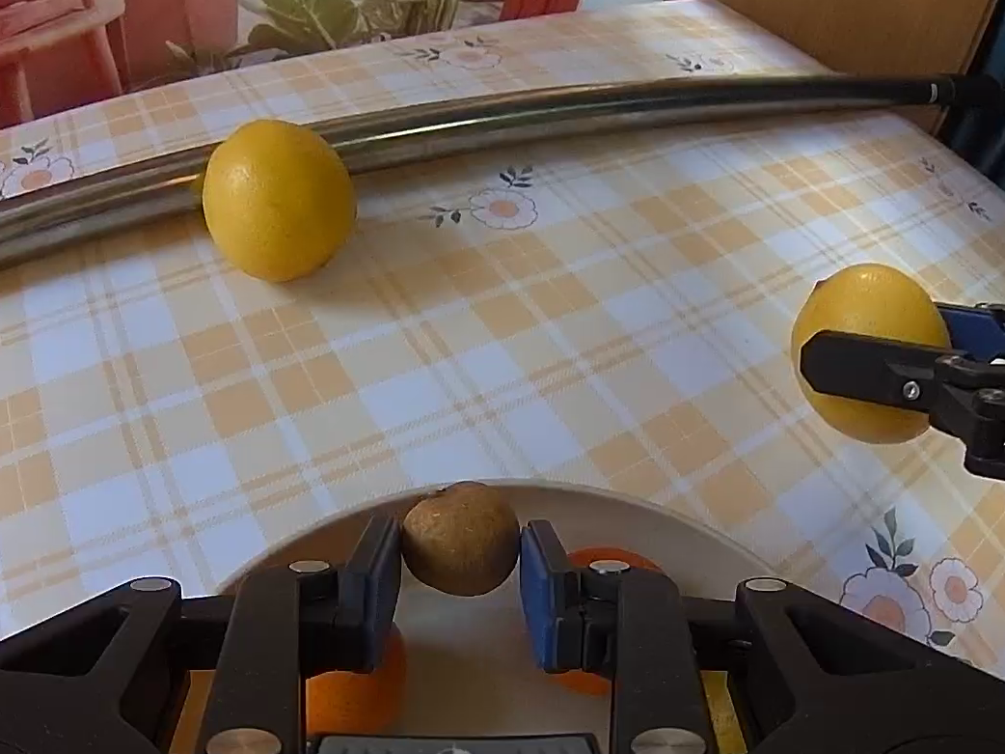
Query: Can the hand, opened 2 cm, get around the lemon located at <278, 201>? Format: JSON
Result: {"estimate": false}
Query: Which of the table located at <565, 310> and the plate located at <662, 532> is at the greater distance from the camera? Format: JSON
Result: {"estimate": "table"}
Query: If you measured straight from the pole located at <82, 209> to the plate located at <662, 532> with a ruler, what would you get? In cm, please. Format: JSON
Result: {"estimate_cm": 24.5}
